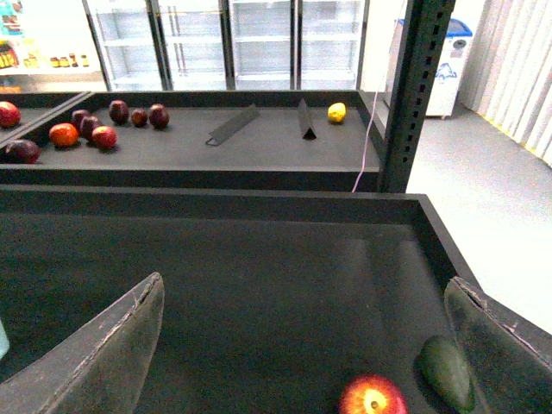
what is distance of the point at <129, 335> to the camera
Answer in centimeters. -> 7.8cm
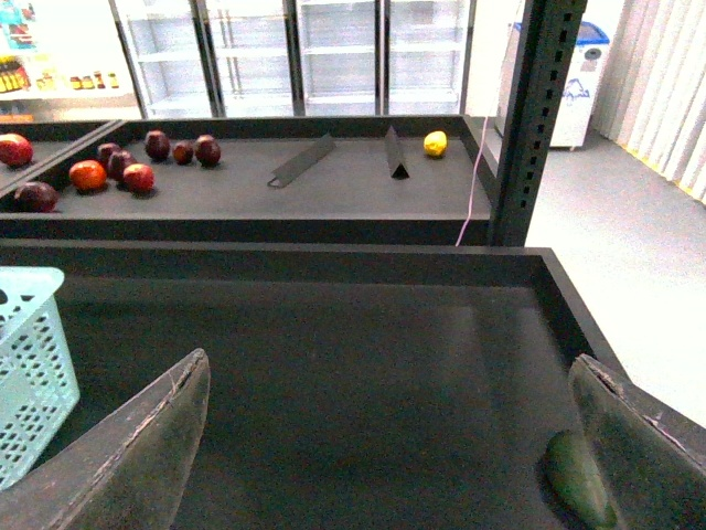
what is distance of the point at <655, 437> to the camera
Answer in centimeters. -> 7.4cm
